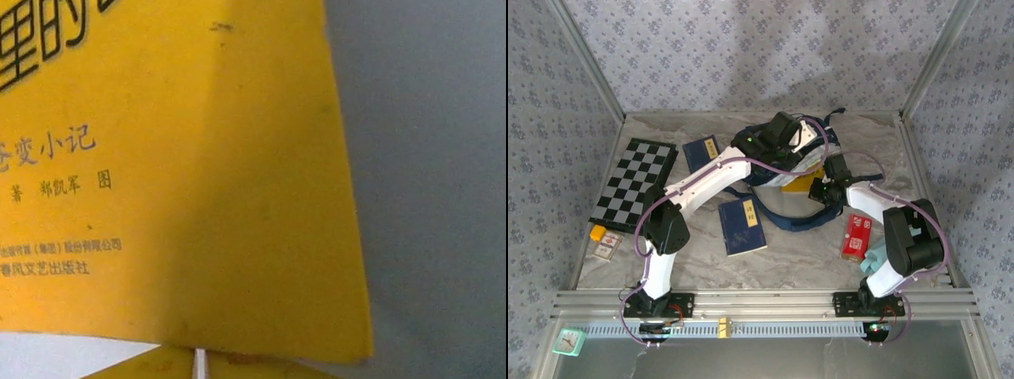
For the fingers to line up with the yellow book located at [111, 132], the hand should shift 1.7 cm to the left.
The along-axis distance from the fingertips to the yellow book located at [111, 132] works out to 1.8 cm.
